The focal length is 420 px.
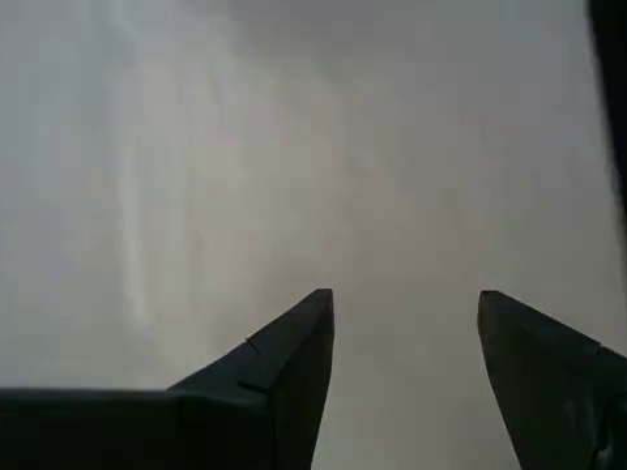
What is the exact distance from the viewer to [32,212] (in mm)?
233

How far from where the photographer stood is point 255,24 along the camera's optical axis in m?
0.254

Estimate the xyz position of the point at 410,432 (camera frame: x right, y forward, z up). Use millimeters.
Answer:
(53, 224, -108)

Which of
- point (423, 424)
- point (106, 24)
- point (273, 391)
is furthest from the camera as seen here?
point (106, 24)

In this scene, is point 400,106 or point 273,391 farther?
point 400,106

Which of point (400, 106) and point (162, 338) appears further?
point (400, 106)

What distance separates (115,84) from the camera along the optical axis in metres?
0.245

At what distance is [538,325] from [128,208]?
0.700ft

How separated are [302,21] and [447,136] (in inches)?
4.37

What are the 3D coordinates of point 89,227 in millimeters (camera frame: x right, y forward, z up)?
(-116, 233, 4)

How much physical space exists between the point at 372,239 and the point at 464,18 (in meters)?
0.156

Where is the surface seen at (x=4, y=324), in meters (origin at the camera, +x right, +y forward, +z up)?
(-0.152, 0.224, -0.045)

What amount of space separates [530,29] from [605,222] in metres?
0.134

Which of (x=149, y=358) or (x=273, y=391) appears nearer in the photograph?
(x=273, y=391)

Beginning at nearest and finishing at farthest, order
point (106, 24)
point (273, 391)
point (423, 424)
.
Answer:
point (273, 391) < point (423, 424) < point (106, 24)

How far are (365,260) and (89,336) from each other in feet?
0.483

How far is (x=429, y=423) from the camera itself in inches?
8.84

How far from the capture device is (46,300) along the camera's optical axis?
8.92 inches

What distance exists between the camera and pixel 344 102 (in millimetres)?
250

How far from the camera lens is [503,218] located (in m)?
0.243

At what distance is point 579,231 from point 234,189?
0.207 meters

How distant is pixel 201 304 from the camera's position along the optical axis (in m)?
0.229

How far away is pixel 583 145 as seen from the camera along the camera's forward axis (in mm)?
252
